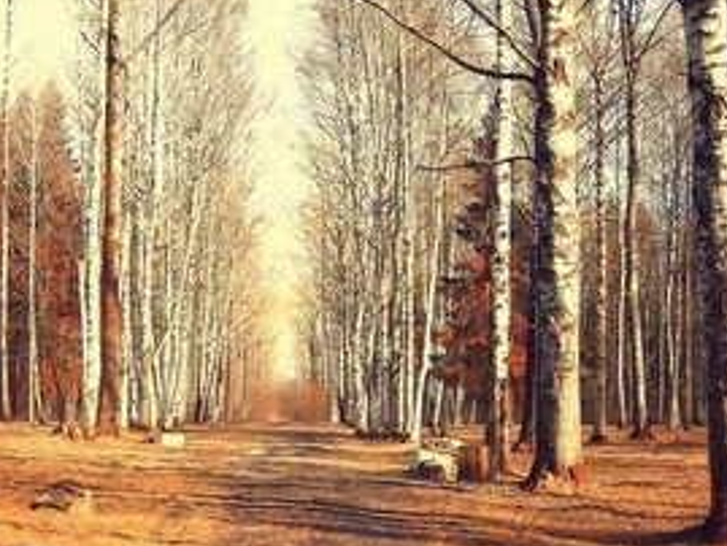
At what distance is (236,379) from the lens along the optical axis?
72.5 m

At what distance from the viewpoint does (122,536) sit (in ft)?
31.7

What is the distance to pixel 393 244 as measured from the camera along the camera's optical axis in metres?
28.3

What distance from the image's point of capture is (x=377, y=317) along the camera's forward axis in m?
32.0

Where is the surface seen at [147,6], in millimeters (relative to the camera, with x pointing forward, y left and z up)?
(28892, 5705, 7041)

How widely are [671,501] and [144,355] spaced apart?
63.4 ft

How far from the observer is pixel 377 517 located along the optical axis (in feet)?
37.0

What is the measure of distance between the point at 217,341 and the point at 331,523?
4076cm

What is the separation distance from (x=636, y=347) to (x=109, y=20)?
1477 centimetres

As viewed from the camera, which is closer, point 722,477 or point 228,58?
point 722,477

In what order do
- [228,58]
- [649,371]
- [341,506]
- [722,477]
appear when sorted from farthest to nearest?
[649,371] → [228,58] → [341,506] → [722,477]

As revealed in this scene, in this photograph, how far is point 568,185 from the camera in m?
13.9

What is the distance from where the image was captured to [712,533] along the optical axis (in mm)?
9259

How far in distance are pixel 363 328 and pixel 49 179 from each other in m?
22.6

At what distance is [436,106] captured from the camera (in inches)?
1227

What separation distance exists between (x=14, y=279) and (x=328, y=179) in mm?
16622

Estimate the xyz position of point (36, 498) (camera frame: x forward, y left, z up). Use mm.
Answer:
(10781, 3279, -2276)

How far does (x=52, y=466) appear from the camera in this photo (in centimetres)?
1537

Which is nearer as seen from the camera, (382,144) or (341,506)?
(341,506)

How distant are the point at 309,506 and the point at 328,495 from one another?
1383 mm

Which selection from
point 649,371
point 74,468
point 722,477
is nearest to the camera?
point 722,477

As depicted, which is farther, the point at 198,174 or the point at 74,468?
the point at 198,174

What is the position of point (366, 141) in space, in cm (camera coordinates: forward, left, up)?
(3230, -2, 376)
